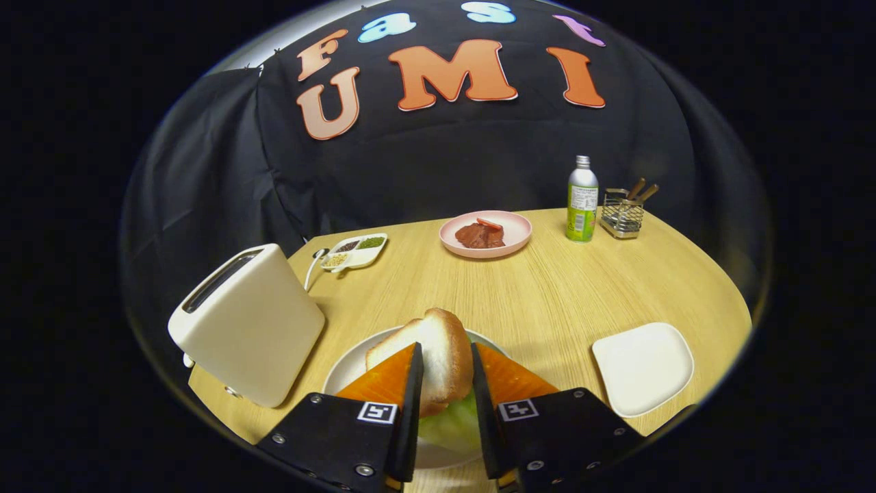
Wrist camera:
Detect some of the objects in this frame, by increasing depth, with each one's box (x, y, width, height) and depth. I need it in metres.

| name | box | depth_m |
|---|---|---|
| green bottle | [566, 155, 32, 88] | 0.352 |
| metal wire basket | [600, 188, 44, 50] | 0.374 |
| red meat slice | [455, 223, 49, 26] | 0.471 |
| white divided tray | [320, 233, 68, 40] | 0.494 |
| pink plate | [439, 210, 93, 49] | 0.512 |

